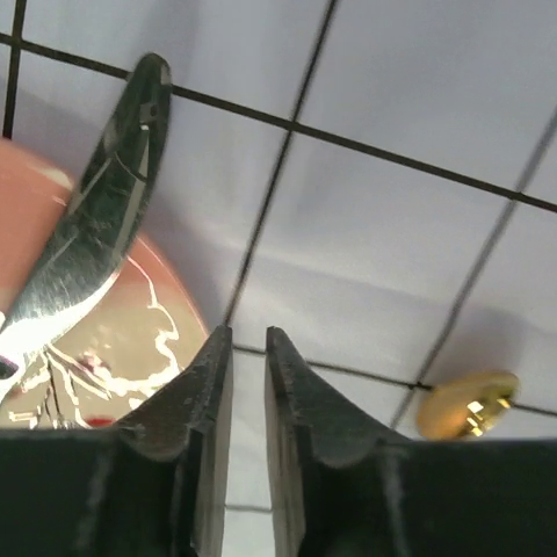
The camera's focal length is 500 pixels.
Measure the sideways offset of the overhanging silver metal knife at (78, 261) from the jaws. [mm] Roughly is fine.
left: 51 millimetres

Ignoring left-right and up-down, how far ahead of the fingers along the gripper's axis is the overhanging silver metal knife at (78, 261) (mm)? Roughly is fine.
around 16 millimetres

